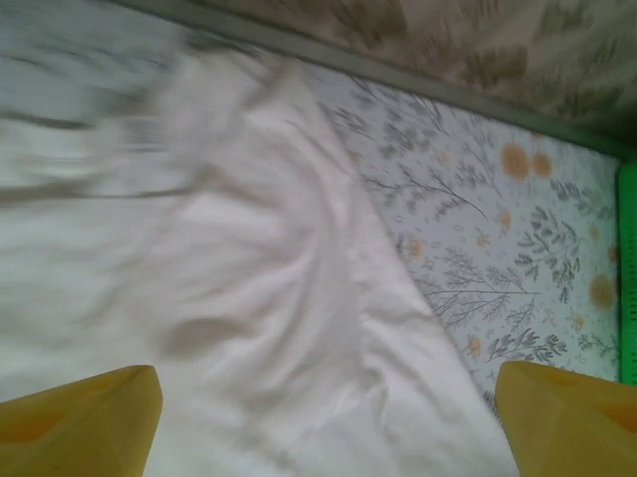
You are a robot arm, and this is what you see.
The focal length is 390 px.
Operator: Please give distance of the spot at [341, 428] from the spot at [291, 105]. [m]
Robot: 0.258 metres
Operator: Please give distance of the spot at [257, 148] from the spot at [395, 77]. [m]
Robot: 0.166 metres
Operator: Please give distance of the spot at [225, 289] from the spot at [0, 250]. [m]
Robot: 0.135 metres
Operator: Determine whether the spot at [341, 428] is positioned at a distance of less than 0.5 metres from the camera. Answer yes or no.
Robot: yes
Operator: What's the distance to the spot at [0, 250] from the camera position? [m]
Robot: 0.229 metres
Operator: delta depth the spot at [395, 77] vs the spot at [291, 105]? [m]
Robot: 0.056 metres
